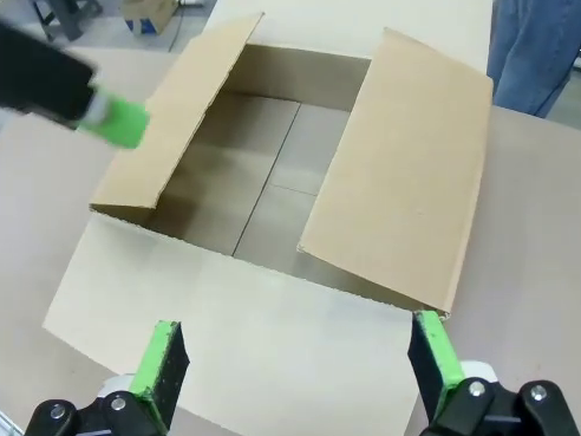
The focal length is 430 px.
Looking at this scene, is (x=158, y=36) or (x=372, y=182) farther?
(x=158, y=36)

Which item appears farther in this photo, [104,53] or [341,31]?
[104,53]

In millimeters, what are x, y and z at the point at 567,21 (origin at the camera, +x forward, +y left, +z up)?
(757, -637, 441)

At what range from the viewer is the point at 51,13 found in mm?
2161

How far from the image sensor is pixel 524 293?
0.388 meters

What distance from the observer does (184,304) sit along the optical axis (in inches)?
13.62

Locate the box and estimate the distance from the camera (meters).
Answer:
(278, 184), 0.492 meters

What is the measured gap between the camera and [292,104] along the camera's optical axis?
0.541m

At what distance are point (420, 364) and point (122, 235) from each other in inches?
13.00

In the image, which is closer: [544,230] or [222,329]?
[222,329]

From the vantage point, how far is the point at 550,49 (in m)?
0.842

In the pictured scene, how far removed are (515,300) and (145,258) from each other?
36.3cm

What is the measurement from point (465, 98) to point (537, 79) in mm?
804

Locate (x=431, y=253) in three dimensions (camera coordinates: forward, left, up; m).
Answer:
(0.310, -0.107, -0.027)

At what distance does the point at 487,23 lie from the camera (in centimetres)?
40.2

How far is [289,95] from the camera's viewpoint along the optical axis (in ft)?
1.758

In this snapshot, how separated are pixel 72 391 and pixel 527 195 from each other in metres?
0.568

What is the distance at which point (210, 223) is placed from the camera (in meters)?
0.485
